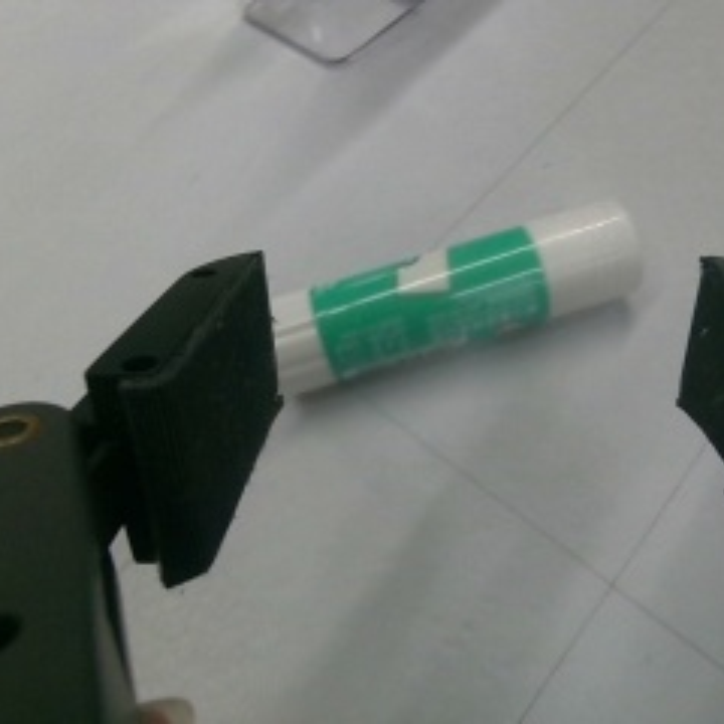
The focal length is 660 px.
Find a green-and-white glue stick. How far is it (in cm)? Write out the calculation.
Pixel: (454, 303)
Endpoints: (440, 250), (468, 343)
Apparent size = √((468 - 440)² + (343 - 250)²) = 97 px
True size ≈ 2.4 cm
Distance from the camera = focal length × true size / apparent size = 660 × 2.4 / 97 = 16.3 cm
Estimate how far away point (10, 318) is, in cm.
19.7
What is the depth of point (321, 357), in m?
0.160
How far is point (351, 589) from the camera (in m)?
0.152
